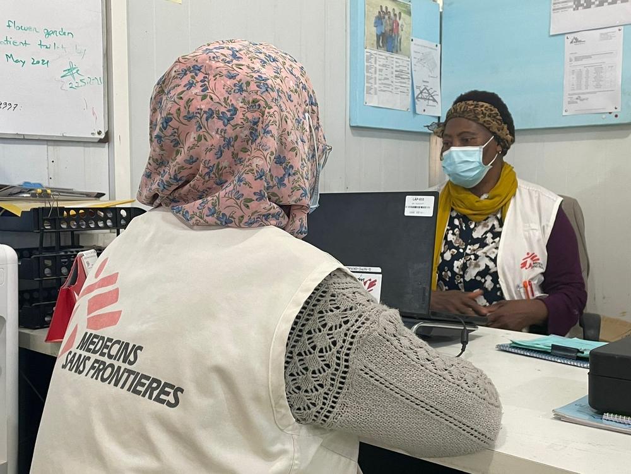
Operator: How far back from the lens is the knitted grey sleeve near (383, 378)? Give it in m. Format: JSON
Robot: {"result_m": 1.50}
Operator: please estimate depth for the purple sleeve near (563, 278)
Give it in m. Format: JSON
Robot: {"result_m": 2.65}
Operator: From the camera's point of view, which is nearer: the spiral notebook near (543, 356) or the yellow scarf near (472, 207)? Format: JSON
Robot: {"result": "spiral notebook"}
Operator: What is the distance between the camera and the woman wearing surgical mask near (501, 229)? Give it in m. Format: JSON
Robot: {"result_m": 2.72}
